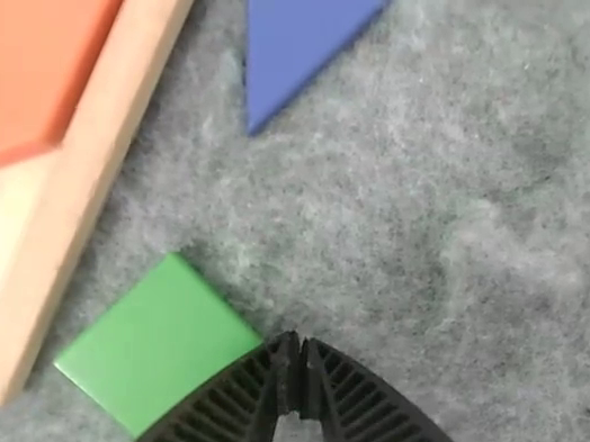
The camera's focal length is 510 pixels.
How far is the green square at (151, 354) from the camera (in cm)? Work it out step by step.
Actual span ≈ 3.4 cm
Endpoints: (98, 404), (217, 295)
Span in pixels = √((217 − 98)² + (404 − 295)²) = 161 px
Depth = focal length × actual span / span in pixels = 510 × 3.4 / 161 = 10.8 cm
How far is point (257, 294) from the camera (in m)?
0.125
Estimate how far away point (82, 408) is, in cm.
12.3
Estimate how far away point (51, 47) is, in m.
0.108
